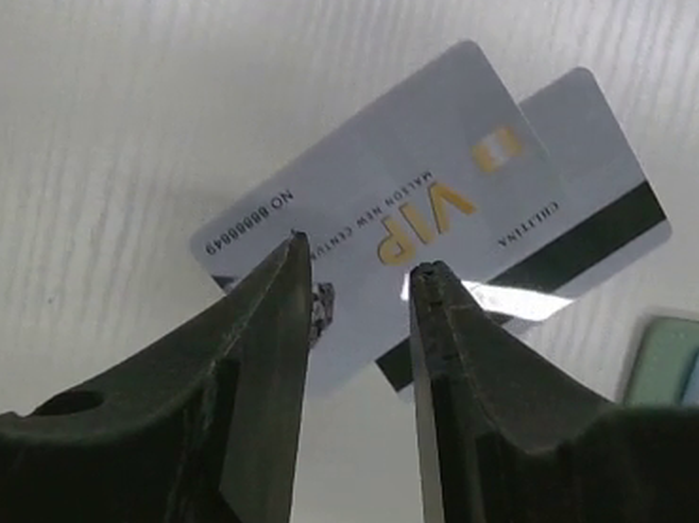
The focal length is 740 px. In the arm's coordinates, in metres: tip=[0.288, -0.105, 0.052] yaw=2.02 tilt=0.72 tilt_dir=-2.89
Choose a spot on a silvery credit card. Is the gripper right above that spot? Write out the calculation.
Silvery credit card: at (437, 174)
Going straight down, the gripper lands at: (341, 237)
Error right in the picture ~ 0.025 m
Error up in the picture ~ 0.015 m
Picture right, in the arm's axes = (cos(yaw), sin(yaw)) = (cos(2.02), sin(2.02)) = (-0.434, 0.901)
Picture up, in the arm's axes = (-sin(yaw), cos(yaw)) = (-0.901, -0.434)
Move = error right * picture right + error up * picture up = 0.025 * (-0.434, 0.901) + 0.015 * (-0.901, -0.434) = (-0.024, 0.016) m
New position = tip + move = (0.288, -0.105) + (-0.024, 0.016) = (0.264, -0.089) m
Length of the move = sqrt((-0.024)**2 + 0.016**2) = 0.029 m
Lined up (within 0.02 m)? 0.029 >= 0.02, so no
